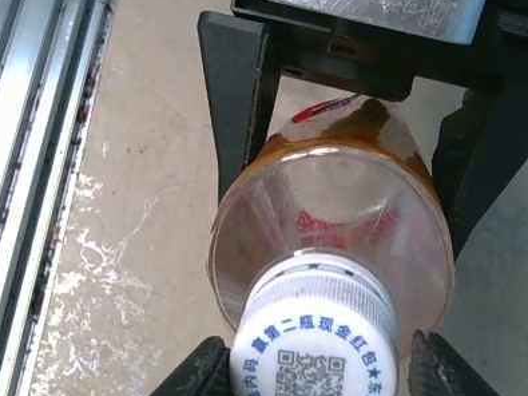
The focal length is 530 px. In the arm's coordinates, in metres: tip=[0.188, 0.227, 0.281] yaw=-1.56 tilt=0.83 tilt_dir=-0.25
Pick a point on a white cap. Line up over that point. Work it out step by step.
White cap: at (313, 369)
Where the gripper would land: (323, 361)
Error right in the image ~ -0.004 m
Error up in the image ~ -0.001 m
Image right, in the arm's axes = (cos(yaw), sin(yaw)) = (cos(-1.56), sin(-1.56)) = (0.011, -1.000)
Image up, in the arm's axes = (-sin(yaw), cos(yaw)) = (1.000, 0.011)
Move = error right * image right + error up * image up = -0.004 * (0.011, -1.000) + (-0.001) * (1.000, 0.011) = (-0.001, 0.004) m
New position = tip + move = (0.188, 0.227) + (-0.001, 0.004) = (0.187, 0.231) m
Distance to move = sqrt((-0.001)**2 + 0.004**2) = 0.004 m
Lined up before moving (within 0.02 m)? 0.004 < 0.02, so yes
